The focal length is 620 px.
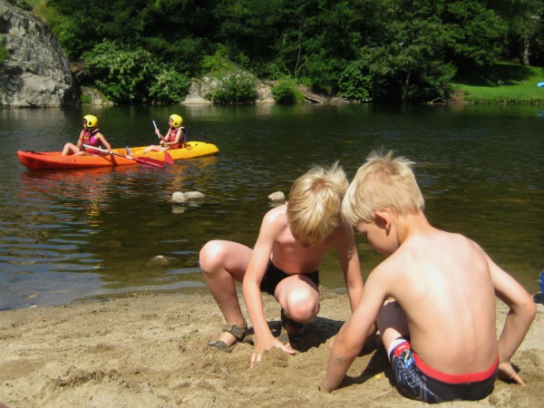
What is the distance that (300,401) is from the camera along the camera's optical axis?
2926mm

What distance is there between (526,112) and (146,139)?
20043 mm

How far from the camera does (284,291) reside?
12.0ft

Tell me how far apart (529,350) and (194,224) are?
5723 millimetres

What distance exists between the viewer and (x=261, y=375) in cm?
326

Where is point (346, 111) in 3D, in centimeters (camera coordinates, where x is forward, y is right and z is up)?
(3253, 394, 485)

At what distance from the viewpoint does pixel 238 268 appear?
12.5ft

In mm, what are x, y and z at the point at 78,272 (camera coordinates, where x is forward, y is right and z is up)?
(6453, -2022, -715)

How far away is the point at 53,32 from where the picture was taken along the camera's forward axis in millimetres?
40375

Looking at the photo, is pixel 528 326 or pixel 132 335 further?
pixel 132 335

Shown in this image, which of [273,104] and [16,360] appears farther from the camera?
[273,104]

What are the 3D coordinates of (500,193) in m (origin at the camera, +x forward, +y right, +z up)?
(10.83, 4.00, 0.18)

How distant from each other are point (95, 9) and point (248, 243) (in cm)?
3852

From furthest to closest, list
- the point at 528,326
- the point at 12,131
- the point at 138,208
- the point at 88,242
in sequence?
the point at 12,131 → the point at 138,208 → the point at 88,242 → the point at 528,326

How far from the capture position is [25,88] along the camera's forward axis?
112ft

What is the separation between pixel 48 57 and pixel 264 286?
35.9 m

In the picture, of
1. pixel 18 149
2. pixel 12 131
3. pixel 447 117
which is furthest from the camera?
pixel 447 117

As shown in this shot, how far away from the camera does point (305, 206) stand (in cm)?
329

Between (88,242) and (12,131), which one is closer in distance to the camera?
(88,242)

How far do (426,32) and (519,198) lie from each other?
3381 centimetres

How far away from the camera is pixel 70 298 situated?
561cm

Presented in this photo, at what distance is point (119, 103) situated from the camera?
39.9 m

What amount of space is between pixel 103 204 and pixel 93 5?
35.8m
